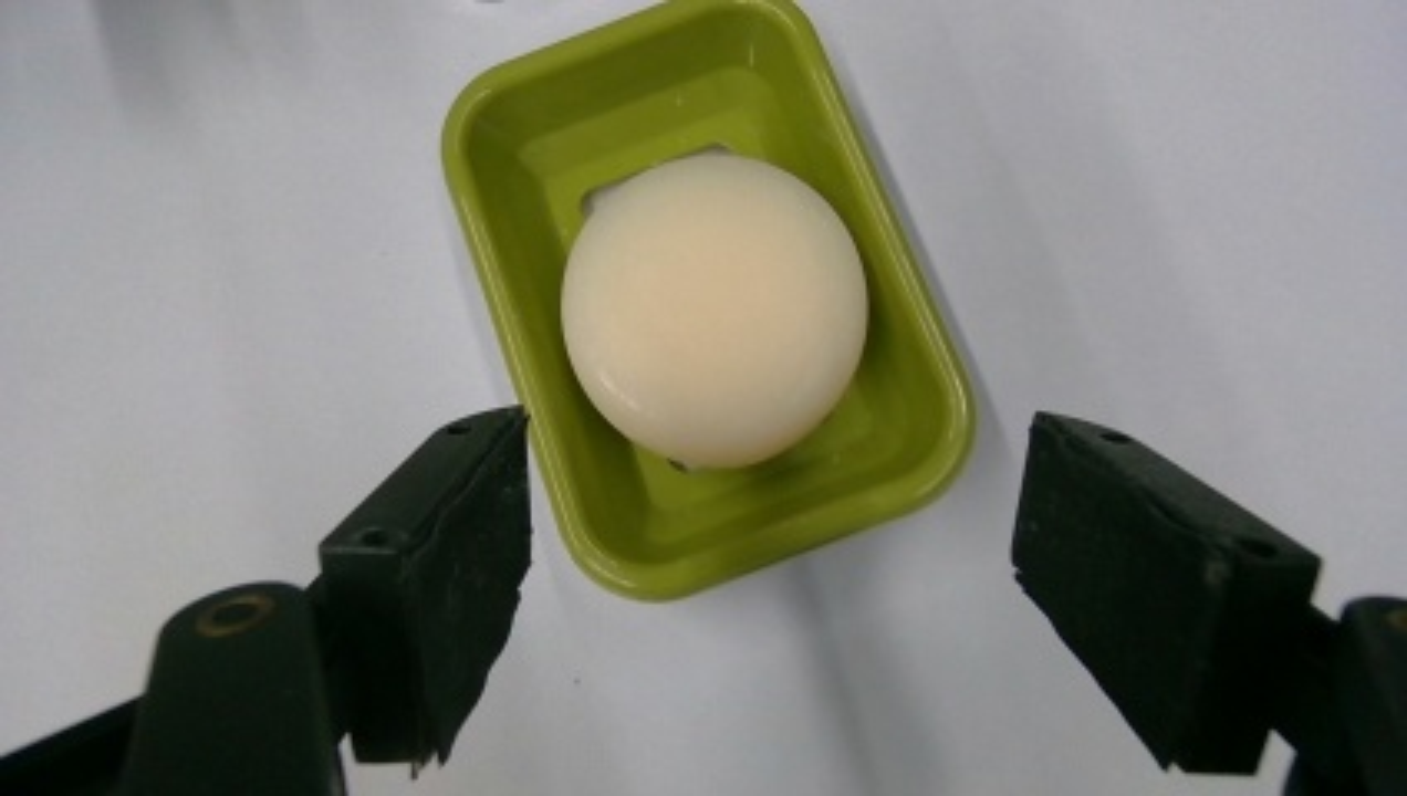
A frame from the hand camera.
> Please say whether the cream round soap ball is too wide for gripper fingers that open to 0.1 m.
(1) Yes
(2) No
2
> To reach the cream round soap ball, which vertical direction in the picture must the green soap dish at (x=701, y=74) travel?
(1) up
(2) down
2
